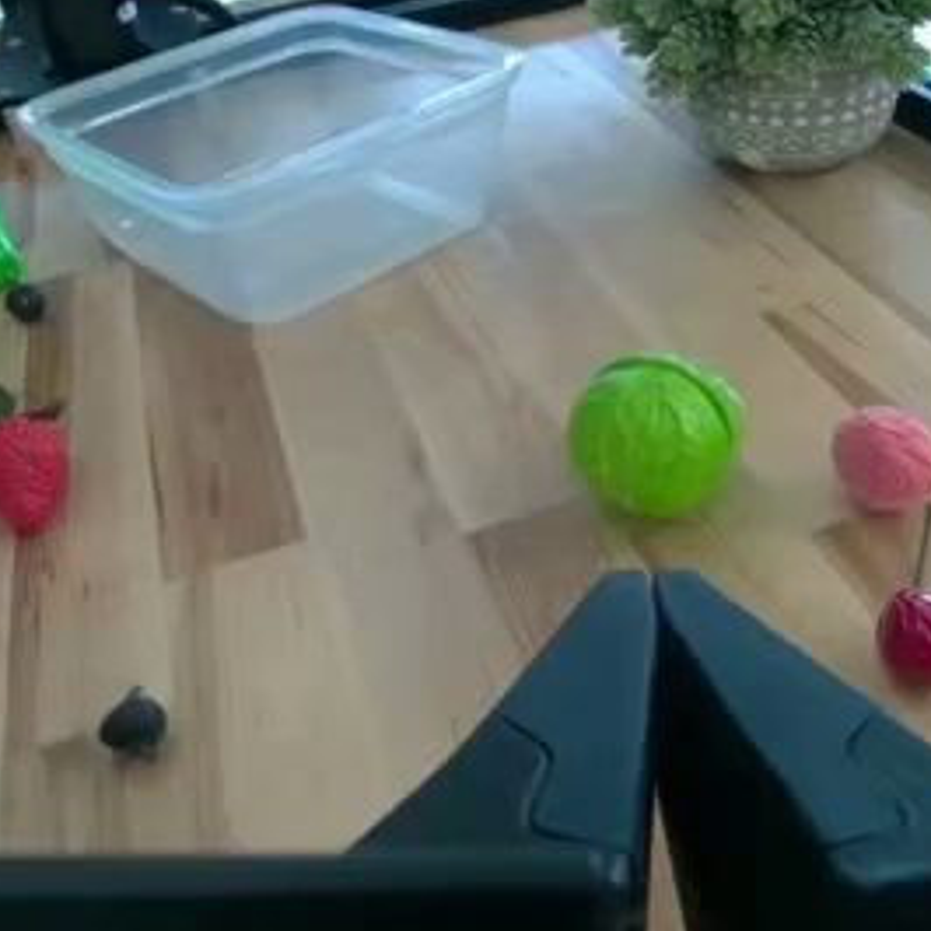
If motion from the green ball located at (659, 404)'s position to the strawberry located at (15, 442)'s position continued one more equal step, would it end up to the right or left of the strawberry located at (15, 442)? left
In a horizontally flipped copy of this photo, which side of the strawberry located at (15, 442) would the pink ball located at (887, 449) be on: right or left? left
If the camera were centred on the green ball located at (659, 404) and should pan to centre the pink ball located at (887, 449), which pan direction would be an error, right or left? left
